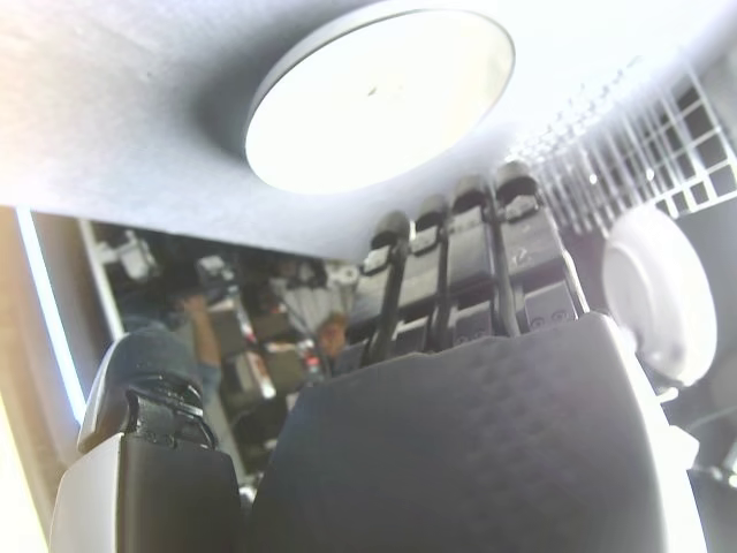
[INFO] measured depth of point (x=157, y=65): 18 cm.
[INFO] measured depth of point (x=36, y=430): 39 cm.
[INFO] measured depth of point (x=111, y=214): 29 cm.
[INFO] measured depth of point (x=234, y=146): 27 cm.
[INFO] measured depth of point (x=245, y=51): 19 cm.
